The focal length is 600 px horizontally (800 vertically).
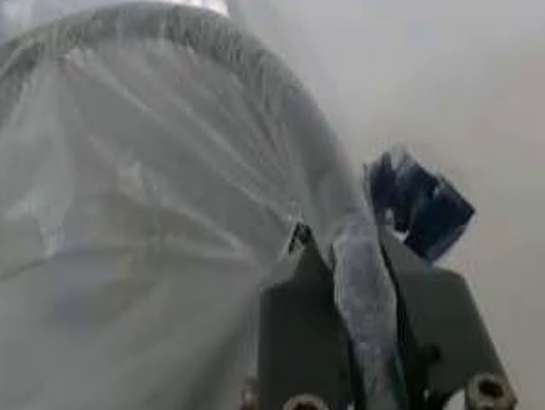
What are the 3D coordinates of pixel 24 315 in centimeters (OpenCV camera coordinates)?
(-8.0, 2.7, 19.1)

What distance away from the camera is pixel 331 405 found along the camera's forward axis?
0.088 m

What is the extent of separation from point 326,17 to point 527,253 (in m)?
0.192

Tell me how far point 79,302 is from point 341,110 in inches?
9.31

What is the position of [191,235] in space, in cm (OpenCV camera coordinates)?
(-2.4, 0.7, 17.3)

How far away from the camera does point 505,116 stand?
384 mm

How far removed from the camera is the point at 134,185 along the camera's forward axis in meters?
0.175

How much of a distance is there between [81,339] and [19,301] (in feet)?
0.072

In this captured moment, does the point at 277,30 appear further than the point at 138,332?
Yes

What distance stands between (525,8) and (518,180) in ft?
0.283

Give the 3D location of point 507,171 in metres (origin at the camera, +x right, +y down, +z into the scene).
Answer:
(0.158, -0.017, 0.397)

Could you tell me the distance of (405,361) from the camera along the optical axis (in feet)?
0.325

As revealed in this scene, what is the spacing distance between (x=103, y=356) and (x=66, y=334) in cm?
1.3

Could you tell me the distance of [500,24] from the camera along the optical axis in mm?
365

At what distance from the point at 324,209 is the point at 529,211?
1.090 ft

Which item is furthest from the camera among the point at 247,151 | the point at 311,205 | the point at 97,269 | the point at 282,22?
the point at 282,22

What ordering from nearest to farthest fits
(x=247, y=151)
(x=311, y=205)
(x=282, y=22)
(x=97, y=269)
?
(x=311, y=205)
(x=247, y=151)
(x=97, y=269)
(x=282, y=22)

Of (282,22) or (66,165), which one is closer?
(66,165)

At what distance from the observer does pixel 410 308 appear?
0.101 m

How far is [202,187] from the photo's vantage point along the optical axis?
0.167m

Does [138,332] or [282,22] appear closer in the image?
[138,332]

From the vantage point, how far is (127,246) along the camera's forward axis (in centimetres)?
18.1

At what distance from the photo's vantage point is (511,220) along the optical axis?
1.339ft
